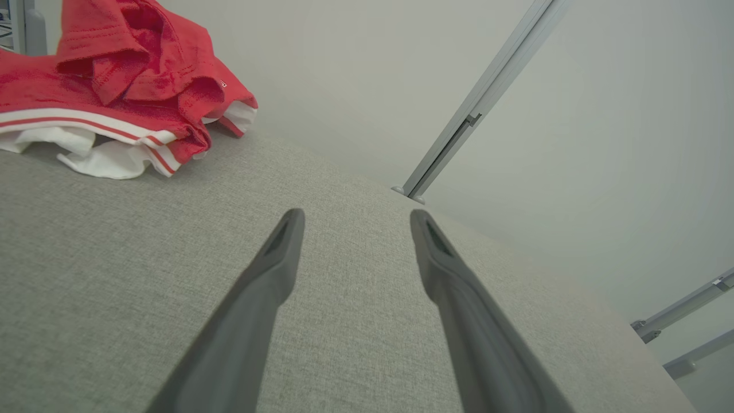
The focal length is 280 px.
Of the surface at (84, 315) and the surface at (148, 152), the one in front from the camera's view is the surface at (84, 315).
Of the surface at (318, 77) and the garment near (131, 74), the one in front from the camera's view is the garment near (131, 74).
Of the surface at (464, 117) and the surface at (583, 226), the one in front from the camera's view is the surface at (464, 117).
Of the surface at (570, 357) and the surface at (428, 179), the one in front from the camera's view is the surface at (570, 357).
The Euclidean distance from the garment near (131, 74) to the surface at (570, 357) measures 0.533 m.
The distance separating the surface at (583, 226) and the surface at (148, 152) is roughly 1.004 m.
